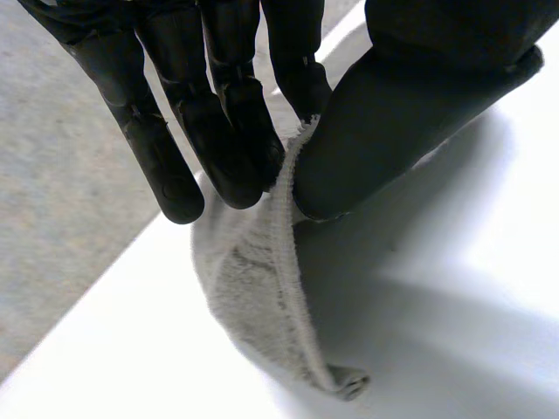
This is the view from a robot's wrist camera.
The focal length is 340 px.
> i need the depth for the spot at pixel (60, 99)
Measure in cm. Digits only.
53.1
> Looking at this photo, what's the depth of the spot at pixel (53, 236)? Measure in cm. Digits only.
53.8
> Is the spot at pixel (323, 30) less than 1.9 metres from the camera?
Yes
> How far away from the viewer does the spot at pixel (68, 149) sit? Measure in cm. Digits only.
54.1
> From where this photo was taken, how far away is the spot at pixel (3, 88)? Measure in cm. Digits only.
49.4
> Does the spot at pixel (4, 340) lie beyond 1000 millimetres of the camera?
No
